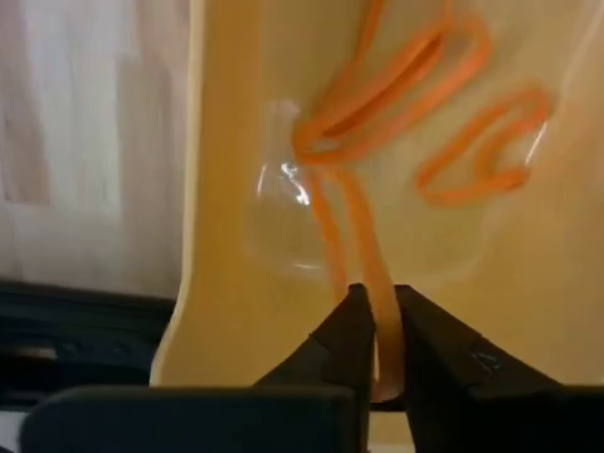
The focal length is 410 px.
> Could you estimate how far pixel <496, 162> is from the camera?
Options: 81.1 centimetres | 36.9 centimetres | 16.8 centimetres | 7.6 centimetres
16.8 centimetres
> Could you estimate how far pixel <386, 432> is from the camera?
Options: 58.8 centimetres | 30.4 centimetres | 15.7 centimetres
15.7 centimetres
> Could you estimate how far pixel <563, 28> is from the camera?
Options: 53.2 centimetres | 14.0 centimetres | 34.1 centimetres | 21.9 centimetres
14.0 centimetres
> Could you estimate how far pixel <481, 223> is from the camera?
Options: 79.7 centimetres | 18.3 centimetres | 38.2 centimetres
18.3 centimetres
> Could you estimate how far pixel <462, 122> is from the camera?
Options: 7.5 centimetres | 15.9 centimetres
15.9 centimetres
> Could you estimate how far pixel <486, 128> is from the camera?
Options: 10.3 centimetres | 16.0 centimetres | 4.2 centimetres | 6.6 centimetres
16.0 centimetres
